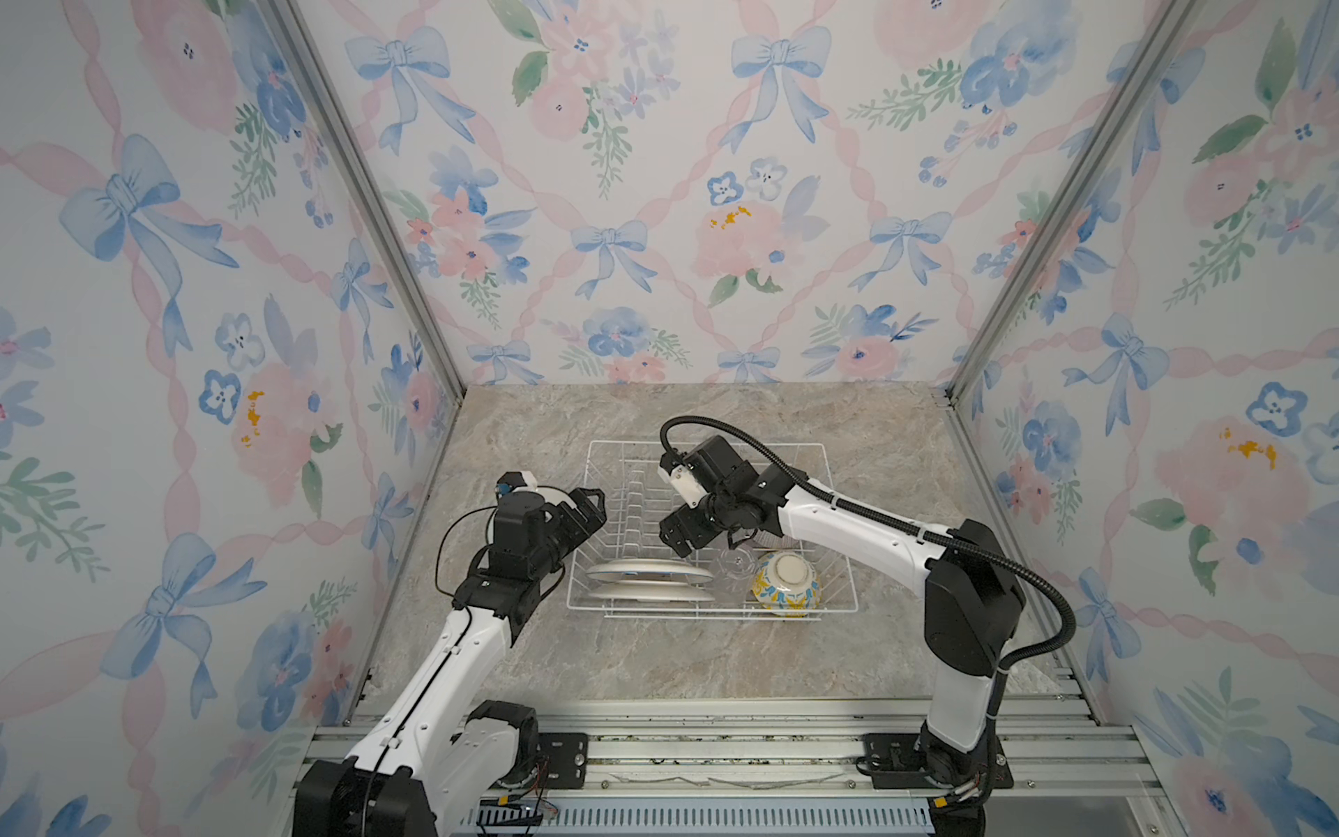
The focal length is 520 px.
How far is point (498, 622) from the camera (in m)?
0.557
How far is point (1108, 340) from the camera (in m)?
0.823
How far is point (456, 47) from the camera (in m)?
0.751
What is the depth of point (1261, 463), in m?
0.600
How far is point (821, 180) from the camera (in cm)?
89.7
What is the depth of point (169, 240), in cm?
53.4
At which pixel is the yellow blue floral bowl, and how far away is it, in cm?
(785, 584), 85.1 cm
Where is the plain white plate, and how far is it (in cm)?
(652, 589), 93.0 cm
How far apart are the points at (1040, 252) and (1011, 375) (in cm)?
24.4
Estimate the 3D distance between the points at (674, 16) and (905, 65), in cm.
34.5
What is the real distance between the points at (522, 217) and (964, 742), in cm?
103.9
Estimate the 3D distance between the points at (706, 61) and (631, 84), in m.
0.117
